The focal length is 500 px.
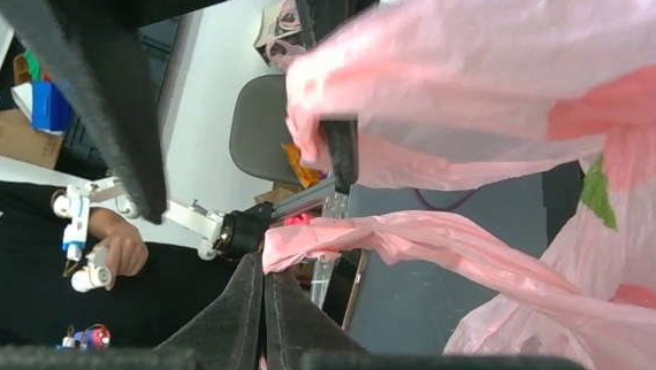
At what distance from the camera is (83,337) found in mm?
974

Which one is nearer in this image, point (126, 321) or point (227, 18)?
point (126, 321)

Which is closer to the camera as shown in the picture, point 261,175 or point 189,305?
point 189,305

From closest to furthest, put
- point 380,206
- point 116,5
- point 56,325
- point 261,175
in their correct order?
point 116,5 → point 380,206 → point 56,325 → point 261,175

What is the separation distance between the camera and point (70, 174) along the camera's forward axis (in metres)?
1.99

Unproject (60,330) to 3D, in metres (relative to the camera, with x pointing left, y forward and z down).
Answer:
(0.562, 0.981, 0.306)

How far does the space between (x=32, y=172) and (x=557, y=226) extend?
199.8 centimetres

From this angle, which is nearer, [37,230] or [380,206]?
[380,206]

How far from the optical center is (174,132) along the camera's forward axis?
2.27m

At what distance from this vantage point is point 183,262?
1132mm

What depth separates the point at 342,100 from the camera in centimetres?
12.6

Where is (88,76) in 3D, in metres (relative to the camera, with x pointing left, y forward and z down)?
(0.065, 0.129, -0.030)

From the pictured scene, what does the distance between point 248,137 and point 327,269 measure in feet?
2.36

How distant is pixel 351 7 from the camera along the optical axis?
4.92 inches

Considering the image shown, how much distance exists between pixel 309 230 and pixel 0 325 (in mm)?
1084

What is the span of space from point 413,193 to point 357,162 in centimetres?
58.9

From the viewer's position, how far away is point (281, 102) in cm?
153.0

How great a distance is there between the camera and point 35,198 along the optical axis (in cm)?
114.8

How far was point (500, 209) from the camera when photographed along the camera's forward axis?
0.58 metres

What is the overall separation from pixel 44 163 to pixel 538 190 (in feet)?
6.37

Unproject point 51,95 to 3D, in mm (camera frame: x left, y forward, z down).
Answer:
(1133, 1927, -367)

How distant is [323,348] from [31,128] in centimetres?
221.9

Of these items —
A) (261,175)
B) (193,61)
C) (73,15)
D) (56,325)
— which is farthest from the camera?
(193,61)
